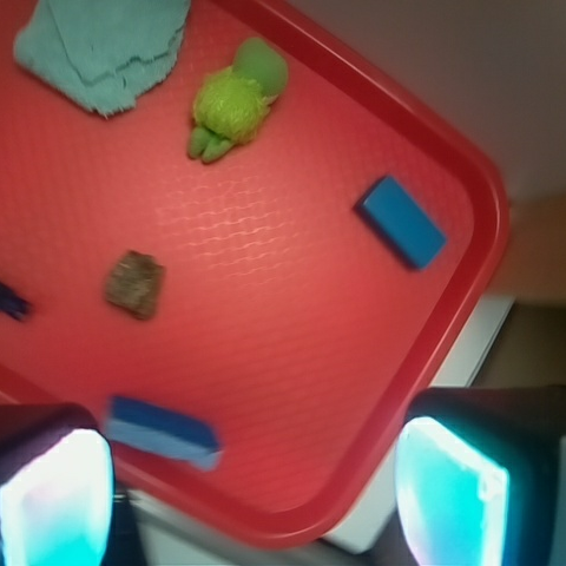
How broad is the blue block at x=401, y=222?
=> 34 millimetres
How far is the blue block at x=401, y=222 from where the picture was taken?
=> 266 millimetres
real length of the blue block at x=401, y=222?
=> 67 millimetres
